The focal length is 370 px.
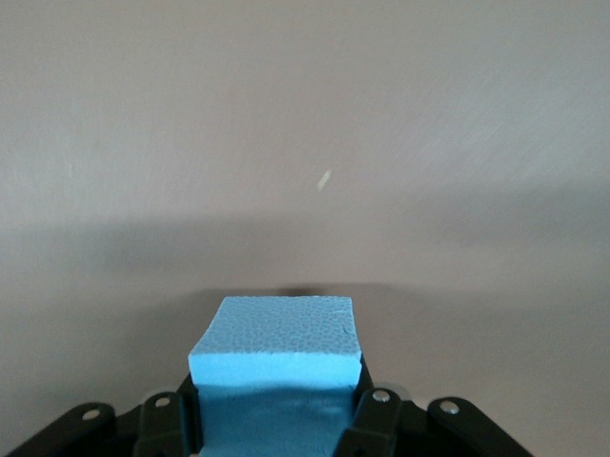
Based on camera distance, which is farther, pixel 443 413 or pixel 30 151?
pixel 30 151

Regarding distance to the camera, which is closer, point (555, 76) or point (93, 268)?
point (555, 76)

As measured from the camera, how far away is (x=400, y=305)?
0.211 metres

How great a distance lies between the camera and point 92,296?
0.220m

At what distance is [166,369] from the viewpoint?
0.223 m

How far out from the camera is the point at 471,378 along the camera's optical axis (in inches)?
8.37

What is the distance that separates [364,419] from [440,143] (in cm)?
15.1

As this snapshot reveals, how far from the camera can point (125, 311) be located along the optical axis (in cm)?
22.0

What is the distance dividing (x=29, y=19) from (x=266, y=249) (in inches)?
7.25

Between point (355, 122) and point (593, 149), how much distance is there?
12.8 cm

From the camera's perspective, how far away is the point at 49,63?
206 mm

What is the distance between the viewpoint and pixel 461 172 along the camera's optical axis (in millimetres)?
201

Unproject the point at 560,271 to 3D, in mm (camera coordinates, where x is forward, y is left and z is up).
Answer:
(203, -141, -23)

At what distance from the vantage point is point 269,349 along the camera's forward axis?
0.129 meters

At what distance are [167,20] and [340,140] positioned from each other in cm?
11.6

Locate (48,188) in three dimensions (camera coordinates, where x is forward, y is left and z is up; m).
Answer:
(0.214, 0.152, 0.025)

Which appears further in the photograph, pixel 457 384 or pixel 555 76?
pixel 457 384

